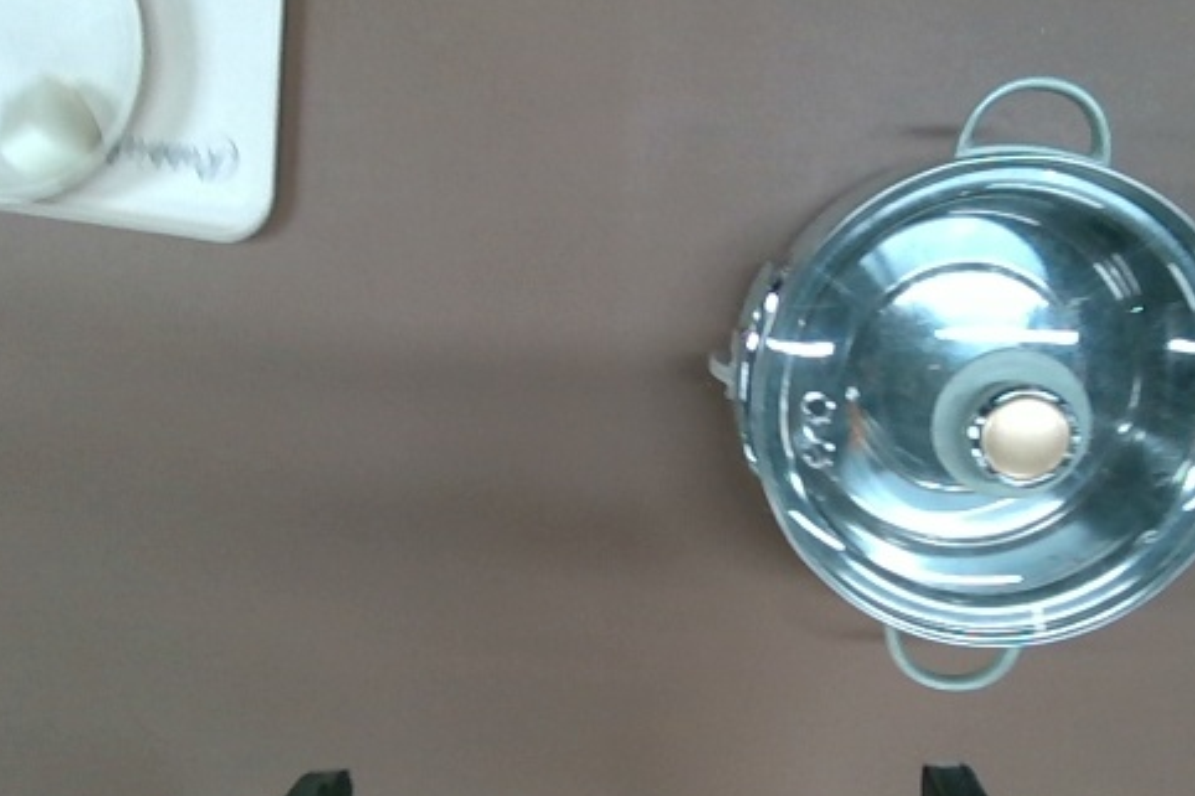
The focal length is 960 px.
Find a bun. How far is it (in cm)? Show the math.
Location: (45, 132)
Endpoints: (12, 162), (86, 100)
Span in the image = sqrt((86 - 12)**2 + (162 - 100)**2) = 97 px
Real span ~ 5.9 cm
Distance = focal length * real span / span in the image = 960 * 5.9 / 97 = 58.4 cm
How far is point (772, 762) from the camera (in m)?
0.655
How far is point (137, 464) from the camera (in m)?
0.646
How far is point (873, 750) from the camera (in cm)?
64.7
